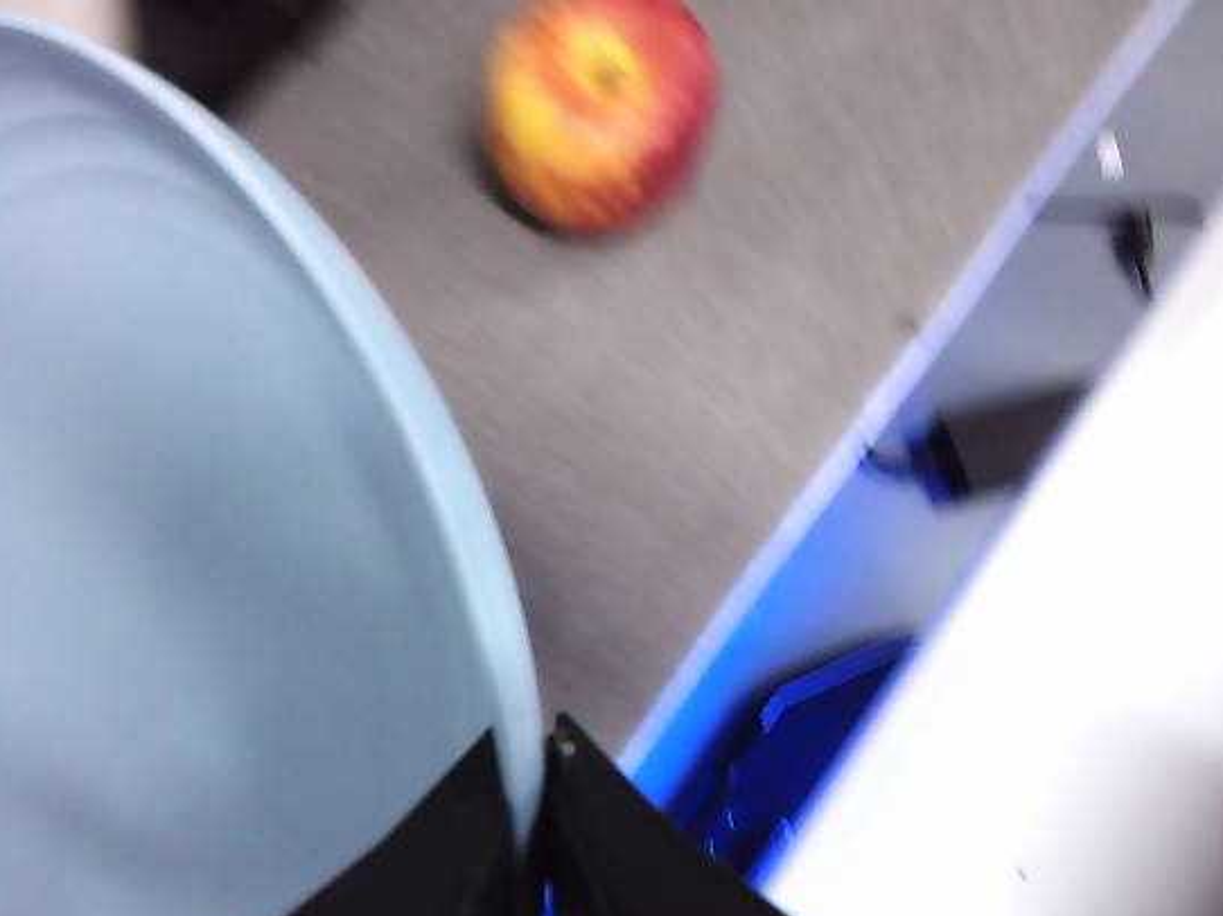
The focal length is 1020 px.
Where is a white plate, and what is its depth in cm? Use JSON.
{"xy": [159, 599], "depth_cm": 17.5}
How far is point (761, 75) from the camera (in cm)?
38.7
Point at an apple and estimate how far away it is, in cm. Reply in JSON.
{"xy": [599, 84], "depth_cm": 30.9}
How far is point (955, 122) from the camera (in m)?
0.373
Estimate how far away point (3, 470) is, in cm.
18.8
